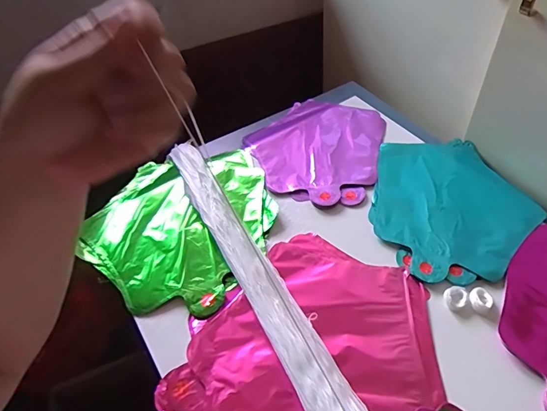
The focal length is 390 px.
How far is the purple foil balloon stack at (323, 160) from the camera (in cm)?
63.0
